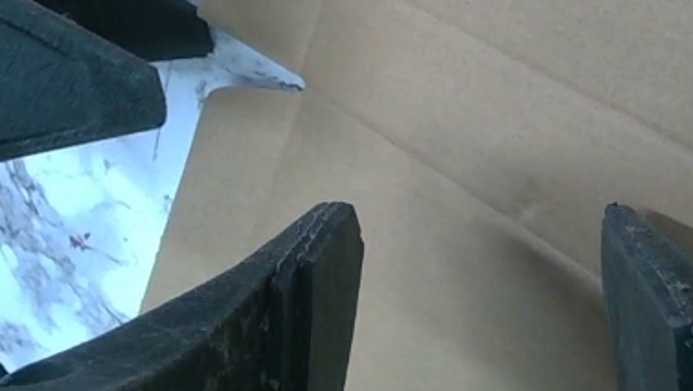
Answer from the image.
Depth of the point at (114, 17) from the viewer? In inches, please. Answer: It's 8.9 in away.
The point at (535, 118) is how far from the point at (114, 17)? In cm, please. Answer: 12.4 cm or so.
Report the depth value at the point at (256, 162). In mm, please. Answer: That's 223 mm.
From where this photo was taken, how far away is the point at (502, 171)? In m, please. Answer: Somewhere near 0.166 m.
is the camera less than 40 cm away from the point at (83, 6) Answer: Yes.
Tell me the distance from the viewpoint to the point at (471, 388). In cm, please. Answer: About 17.8 cm.
